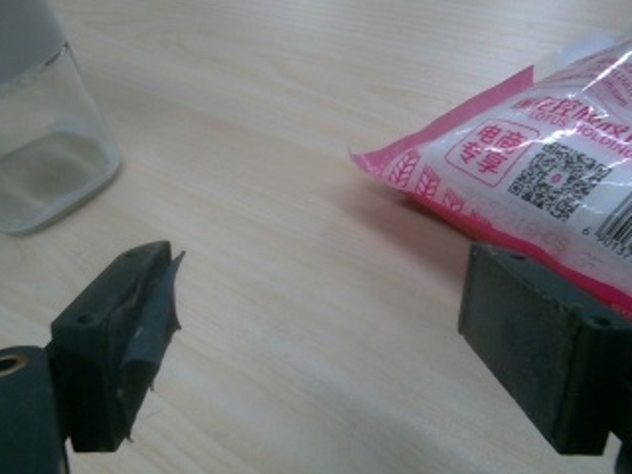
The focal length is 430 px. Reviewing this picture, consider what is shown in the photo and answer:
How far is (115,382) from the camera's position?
0.215 ft

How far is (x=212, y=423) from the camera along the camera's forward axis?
0.457ft

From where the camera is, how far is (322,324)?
16.1 centimetres

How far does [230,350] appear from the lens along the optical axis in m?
0.155

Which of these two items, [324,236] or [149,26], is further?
[149,26]

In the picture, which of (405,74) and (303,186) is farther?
(405,74)

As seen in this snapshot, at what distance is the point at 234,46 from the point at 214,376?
23.3 centimetres

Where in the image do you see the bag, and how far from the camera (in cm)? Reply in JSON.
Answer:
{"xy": [571, 168], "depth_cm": 14.3}

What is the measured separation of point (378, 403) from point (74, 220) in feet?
0.523

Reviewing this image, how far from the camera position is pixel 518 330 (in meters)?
0.083

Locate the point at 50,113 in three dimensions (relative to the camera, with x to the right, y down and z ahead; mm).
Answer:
(-125, -58, 190)

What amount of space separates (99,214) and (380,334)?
5.57 inches

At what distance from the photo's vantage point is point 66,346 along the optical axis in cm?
6.2

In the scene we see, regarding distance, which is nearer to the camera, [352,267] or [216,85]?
[352,267]

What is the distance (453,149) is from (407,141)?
0.074 feet

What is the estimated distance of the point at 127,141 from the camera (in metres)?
0.232

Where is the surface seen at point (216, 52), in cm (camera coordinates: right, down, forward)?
(-6.9, -12.7, 28.9)

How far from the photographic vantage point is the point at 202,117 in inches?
9.58
